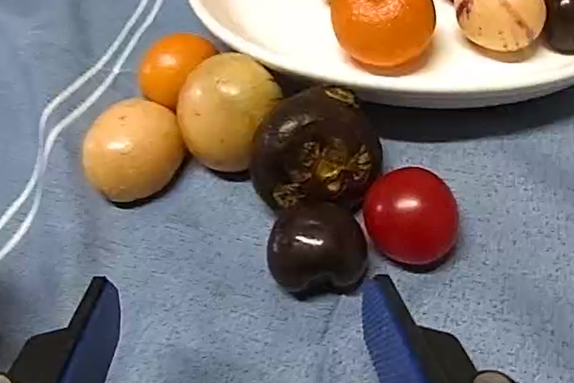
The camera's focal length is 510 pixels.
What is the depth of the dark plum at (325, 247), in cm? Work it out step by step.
Real size ≈ 3.2 cm
Edge pixels: (266, 255), (367, 243)
Size in the image = √((367 − 266)² + (255 − 243)²) = 102 px
Depth = focal length × real size / size in the image = 510 × 3.2 / 102 = 16.0 cm
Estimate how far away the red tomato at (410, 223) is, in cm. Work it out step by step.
Real size ≈ 3.2 cm
Edge pixels: (410, 166), (410, 268)
Size in the image = 268 − 166 = 102 px
Depth = focal length × real size / size in the image = 510 × 3.2 / 102 = 16.0 cm
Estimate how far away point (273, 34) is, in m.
0.248
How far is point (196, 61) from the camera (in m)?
0.219
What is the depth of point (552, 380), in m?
0.121
